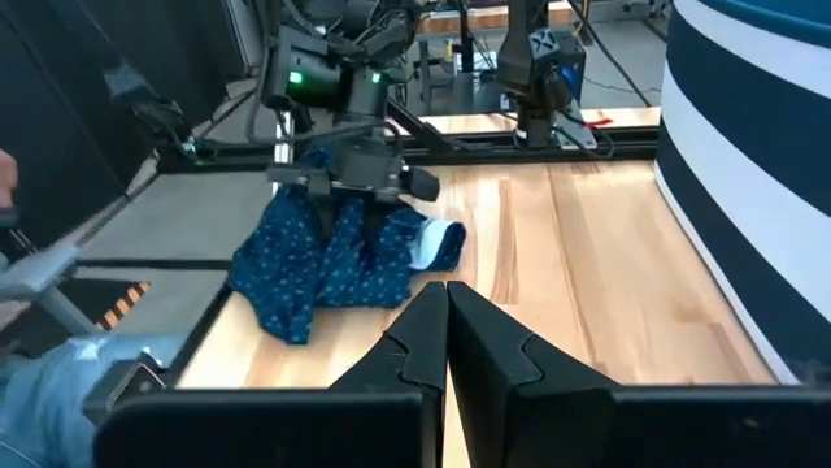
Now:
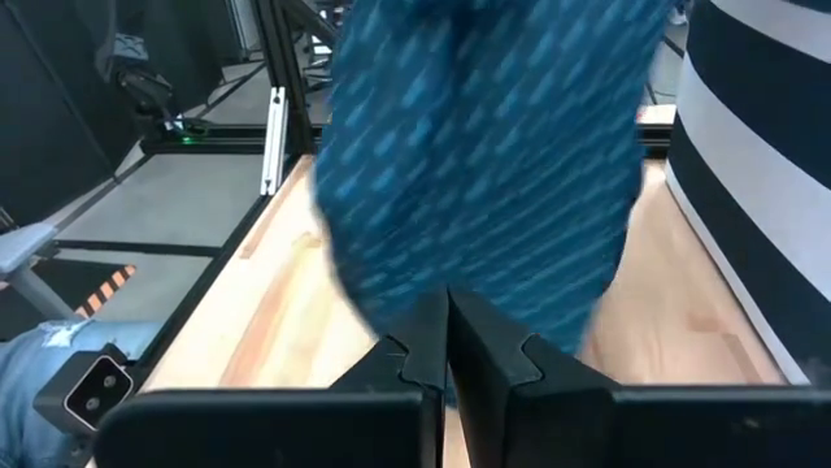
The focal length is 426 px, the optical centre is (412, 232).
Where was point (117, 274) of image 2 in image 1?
[132, 291]
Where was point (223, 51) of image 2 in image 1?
[226, 68]
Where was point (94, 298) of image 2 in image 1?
[110, 314]
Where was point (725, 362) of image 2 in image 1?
[710, 350]
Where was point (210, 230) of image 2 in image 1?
[221, 245]
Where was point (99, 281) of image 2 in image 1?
[115, 297]
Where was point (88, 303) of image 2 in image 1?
[105, 319]
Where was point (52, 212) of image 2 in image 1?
[68, 231]
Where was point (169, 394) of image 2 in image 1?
on the gripper
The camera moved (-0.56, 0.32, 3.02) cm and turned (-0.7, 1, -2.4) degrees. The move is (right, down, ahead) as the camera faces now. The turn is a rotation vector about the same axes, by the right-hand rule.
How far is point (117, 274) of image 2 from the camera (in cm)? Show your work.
In image 1: (132, 291)
Lens distortion: small
Corrected for the turn = (132, 291) rotated by (0.7, -1, 2.4) degrees = (119, 274)
Shift in x = 119 - 117 = 2 px, too small to triangulate
Depth ≈ 168.4 cm
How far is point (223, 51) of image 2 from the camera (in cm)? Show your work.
In image 1: (226, 68)
Lens distortion: small
Corrected for the turn = (226, 68) rotated by (0.7, -1, 2.4) degrees = (223, 53)
Shift in y = 53 - 51 = 2 px, too small to triangulate
Depth ≈ 352.8 cm
